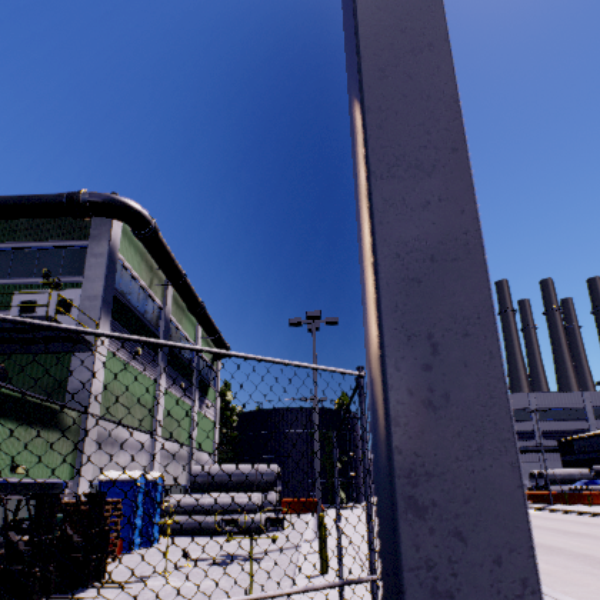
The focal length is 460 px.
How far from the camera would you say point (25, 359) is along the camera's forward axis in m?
18.5

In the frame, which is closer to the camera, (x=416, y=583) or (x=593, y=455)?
(x=416, y=583)

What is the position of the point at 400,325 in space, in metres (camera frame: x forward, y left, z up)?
(0.68, -0.15, -0.04)

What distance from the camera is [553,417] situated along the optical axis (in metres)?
66.8

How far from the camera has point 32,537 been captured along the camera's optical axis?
992 cm

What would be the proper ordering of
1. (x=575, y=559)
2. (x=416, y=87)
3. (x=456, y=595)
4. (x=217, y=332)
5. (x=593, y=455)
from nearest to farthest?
1. (x=456, y=595)
2. (x=416, y=87)
3. (x=575, y=559)
4. (x=217, y=332)
5. (x=593, y=455)

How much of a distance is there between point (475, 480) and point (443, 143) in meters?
0.55

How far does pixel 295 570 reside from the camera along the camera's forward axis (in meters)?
12.4

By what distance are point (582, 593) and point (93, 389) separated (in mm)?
16872

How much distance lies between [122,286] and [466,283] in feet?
76.0

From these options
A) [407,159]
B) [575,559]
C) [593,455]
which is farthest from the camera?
[593,455]

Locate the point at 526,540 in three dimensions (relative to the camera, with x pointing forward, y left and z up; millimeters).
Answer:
(565, -290, -310)

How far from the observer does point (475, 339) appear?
67 cm

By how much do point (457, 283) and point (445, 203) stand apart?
14 centimetres

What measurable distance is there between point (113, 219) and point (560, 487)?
180 ft

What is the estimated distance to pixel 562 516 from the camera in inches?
1279

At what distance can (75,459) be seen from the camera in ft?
54.4

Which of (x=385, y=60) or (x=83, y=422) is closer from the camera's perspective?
(x=385, y=60)

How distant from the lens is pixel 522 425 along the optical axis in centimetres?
6634

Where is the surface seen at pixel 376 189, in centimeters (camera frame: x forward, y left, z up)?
(78, -13, 18)

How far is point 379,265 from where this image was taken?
72 centimetres

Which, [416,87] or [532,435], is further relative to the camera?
[532,435]

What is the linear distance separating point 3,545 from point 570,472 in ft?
194
